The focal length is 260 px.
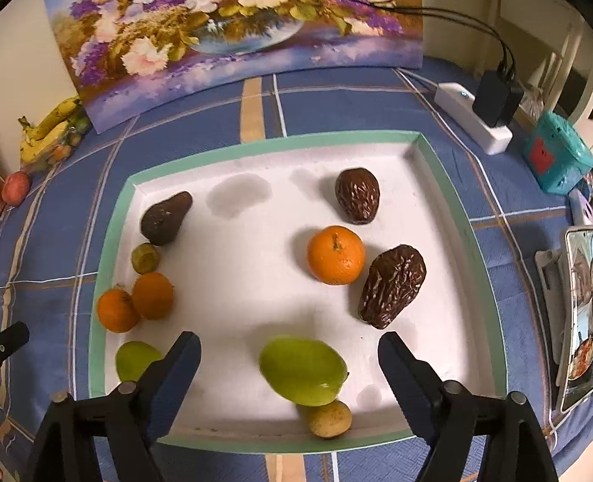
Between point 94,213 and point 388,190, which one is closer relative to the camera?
point 388,190

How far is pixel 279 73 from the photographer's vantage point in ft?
1.128

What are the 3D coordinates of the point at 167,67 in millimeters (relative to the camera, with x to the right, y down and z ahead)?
(-197, -280, 301)

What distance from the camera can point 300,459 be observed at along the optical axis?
12.3 cm

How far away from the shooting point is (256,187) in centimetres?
22.7

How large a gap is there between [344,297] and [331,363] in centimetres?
6.0

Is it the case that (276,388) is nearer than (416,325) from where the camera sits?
Yes

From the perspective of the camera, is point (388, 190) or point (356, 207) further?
point (388, 190)

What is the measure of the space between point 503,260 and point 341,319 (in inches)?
6.27

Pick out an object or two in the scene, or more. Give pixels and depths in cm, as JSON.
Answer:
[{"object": "small yellow fruit", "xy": [329, 418], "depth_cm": 11.9}, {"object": "lone orange", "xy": [336, 255], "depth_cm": 15.6}, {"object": "large green fruit", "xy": [304, 370], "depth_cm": 11.9}, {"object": "wrinkled brown fruit", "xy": [392, 286], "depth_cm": 14.6}]

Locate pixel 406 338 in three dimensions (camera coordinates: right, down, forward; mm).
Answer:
(76, 65, 155)

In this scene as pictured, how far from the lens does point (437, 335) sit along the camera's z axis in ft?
0.502

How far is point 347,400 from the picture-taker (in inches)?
5.52

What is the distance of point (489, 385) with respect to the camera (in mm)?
121

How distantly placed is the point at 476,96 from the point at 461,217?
188mm

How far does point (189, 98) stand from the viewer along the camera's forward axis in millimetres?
336

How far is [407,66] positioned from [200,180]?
0.381m

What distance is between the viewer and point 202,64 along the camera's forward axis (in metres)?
0.311
